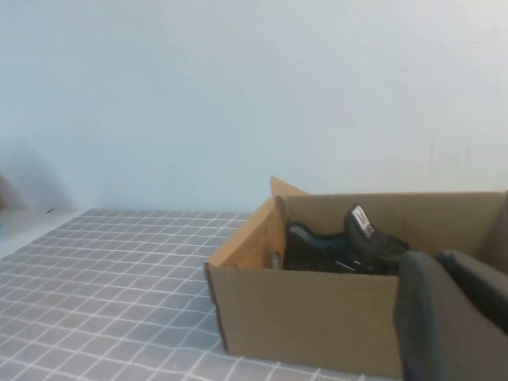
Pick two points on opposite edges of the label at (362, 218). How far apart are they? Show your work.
Real span ≈ 4.1 cm
Endpoints: (355, 207), (371, 234)
Span in the image = √((371 − 355)² + (234 − 207)²) = 31 px
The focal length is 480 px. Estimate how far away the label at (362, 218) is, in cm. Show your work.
Distance = focal length × real span ÷ span in the image = 480 × 4.1 ÷ 31 = 63.5 cm
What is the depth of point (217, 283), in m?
0.54
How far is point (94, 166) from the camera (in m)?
1.09
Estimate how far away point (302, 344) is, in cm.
52.6
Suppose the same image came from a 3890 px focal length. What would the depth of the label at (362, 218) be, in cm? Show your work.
Distance = focal length × real span ÷ span in the image = 3890 × 4.1 ÷ 31 = 514.5 cm
